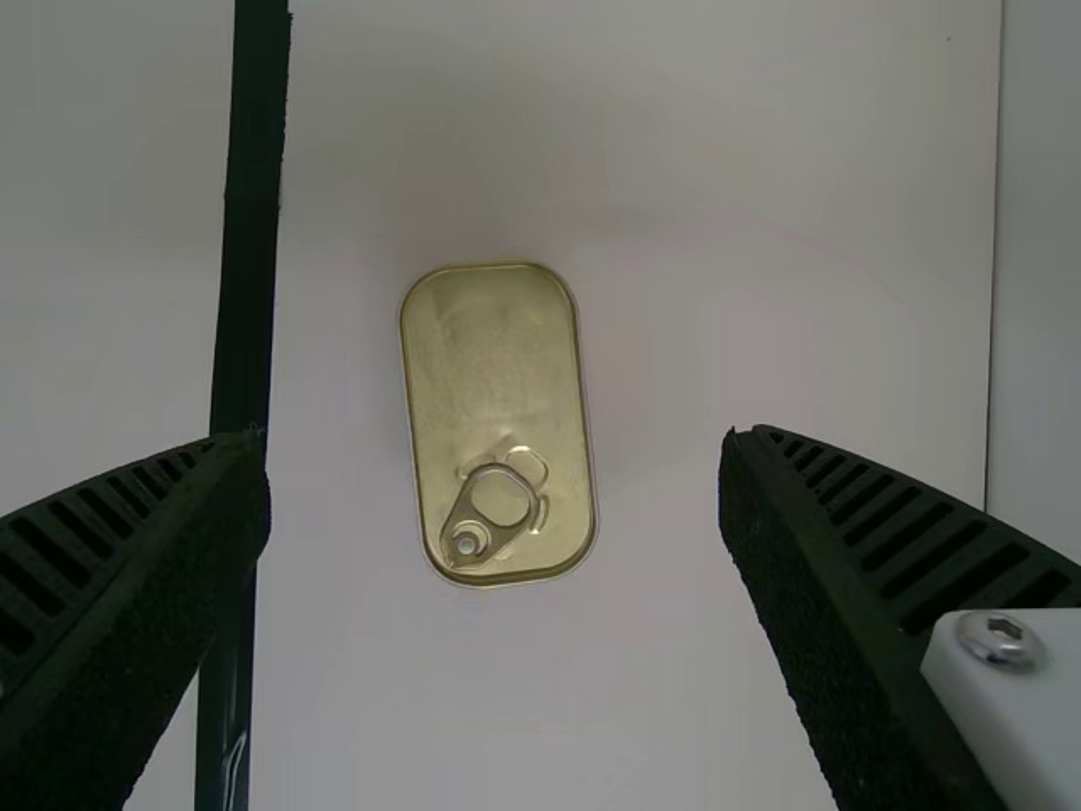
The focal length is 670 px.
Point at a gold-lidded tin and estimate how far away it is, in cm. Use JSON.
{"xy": [490, 330], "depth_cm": 20.6}
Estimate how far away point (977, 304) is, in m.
0.29
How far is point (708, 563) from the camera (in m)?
0.27
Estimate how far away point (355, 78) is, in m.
0.25
